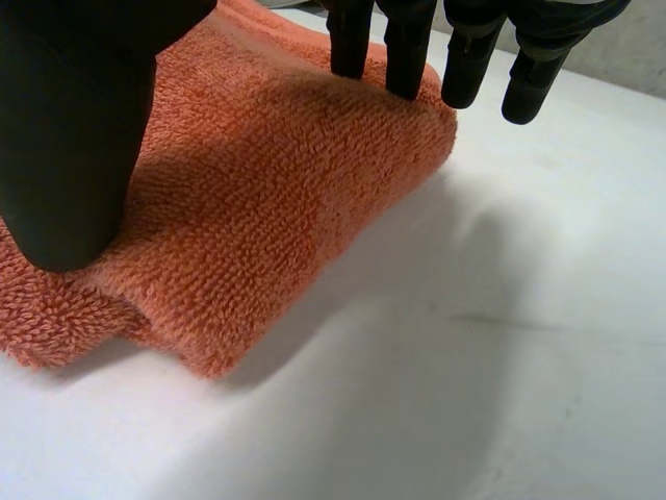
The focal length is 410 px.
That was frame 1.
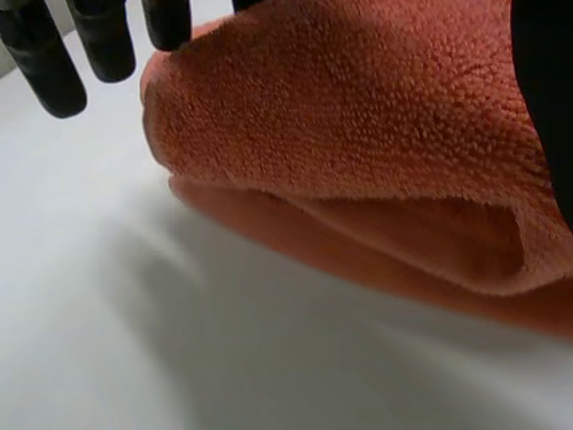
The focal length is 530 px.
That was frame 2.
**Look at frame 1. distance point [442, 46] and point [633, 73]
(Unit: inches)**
Around 8.9 inches.

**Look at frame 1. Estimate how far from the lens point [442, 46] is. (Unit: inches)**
Around 20.7 inches.

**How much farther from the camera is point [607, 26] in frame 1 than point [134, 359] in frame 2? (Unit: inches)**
12.2 inches.

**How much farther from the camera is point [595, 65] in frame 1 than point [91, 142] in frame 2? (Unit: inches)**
7.4 inches.

